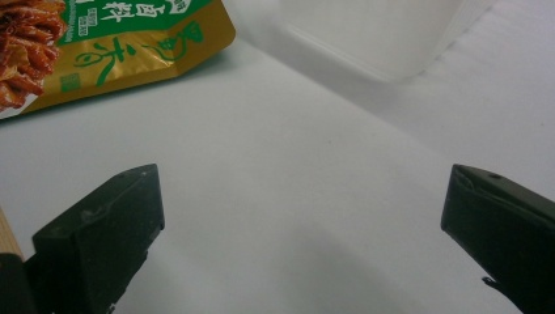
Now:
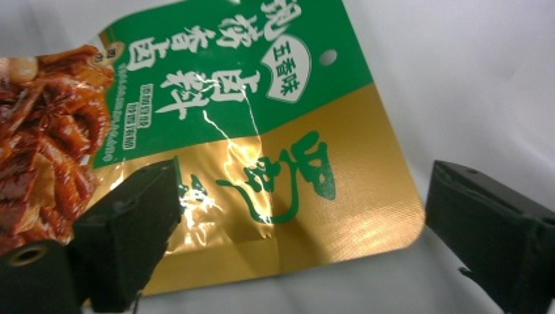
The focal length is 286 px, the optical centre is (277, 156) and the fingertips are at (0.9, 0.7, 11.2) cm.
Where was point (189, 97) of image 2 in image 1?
[121, 13]
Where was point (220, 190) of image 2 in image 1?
[144, 49]
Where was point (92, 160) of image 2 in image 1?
[56, 42]
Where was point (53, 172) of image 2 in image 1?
[25, 49]
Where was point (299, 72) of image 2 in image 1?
[185, 0]
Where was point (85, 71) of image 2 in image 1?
[41, 4]
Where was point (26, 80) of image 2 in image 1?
out of view
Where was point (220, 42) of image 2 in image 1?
out of view
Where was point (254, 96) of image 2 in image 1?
[162, 15]
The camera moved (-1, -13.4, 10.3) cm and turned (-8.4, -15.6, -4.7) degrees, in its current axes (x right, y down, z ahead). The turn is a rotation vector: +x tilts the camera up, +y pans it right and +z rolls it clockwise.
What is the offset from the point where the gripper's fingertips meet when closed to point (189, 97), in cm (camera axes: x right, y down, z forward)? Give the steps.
Match in image 1: (121, 13)
Lens distortion: small
Without the rotation = (121, 13) rotated by (8.4, 15.6, 4.7) degrees = (215, -35)
Shift in y = -35 - 97 = -132 px
Pixels from centre = -35 - 156 = -191 px
Depth = (focal length * move down - pixels from centre * move ahead) / shift = (286 * (-13.4) - (-191) * 10.3) / (-132) = (-3832.4 - (-1967.3)) / (-132) = -1865.1 / (-132) = 14.1 cm
Right of the camera = (x - centre x) * depth / focal length = (189 - 277) * 14.1 / 286 = -4.3 cm
Down from the camera = (y - centre y) * depth / focal length = (97 - 156) * 14.1 / 286 = -2.9 cm
Offset = (right, down, depth) - fingertips = (-4.3, -2.9, 14.1) - (0.9, 0.7, 11.2) = (-5.2, -3.6, 2.9) cm
Between the fingers? no
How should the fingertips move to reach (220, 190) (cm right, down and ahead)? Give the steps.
Match in image 1: (144, 49)
Lens distortion: small
Without the rotation = (144, 49) rotated by (8.4, 15.6, 4.7) degrees = (235, 2)
Shift in y = 2 - 190 = -188 px
Pixels from centre = 2 - 156 = -154 px
Depth = (focal length * move down - pixels from centre * move ahead) / shift = (286 * (-13.4) - (-154) * 10.3) / (-188) = (-3832.4 - (-1586.2)) / (-188) = -2246.2 / (-188) = 11.9 cm
Right of the camera = (x - centre x) * depth / focal length = (220 - 277) * 11.9 / 286 = -2.4 cm
Down from the camera = (y - centre y) * depth / focal length = (190 - 156) * 11.9 / 286 = 1.4 cm
Offset = (right, down, depth) - fingertips = (-2.4, 1.4, 11.9) - (0.9, 0.7, 11.2) = (-3.3, 0.7, 0.7) cm
Between the fingers? maybe
